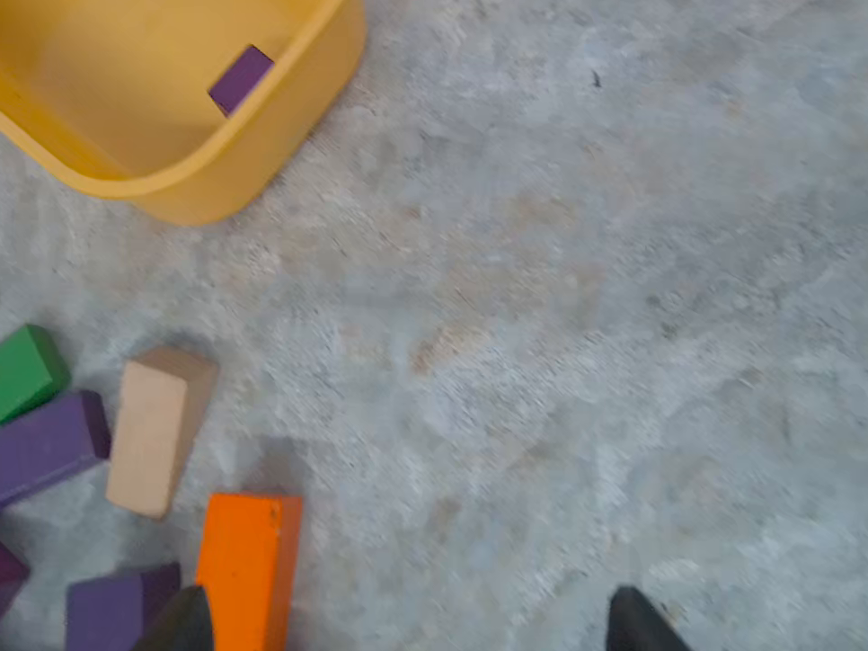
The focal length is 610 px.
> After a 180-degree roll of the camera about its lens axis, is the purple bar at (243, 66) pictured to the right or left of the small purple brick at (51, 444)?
left
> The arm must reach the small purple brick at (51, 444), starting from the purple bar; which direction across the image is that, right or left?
left
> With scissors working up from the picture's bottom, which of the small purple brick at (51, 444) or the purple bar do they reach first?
the small purple brick
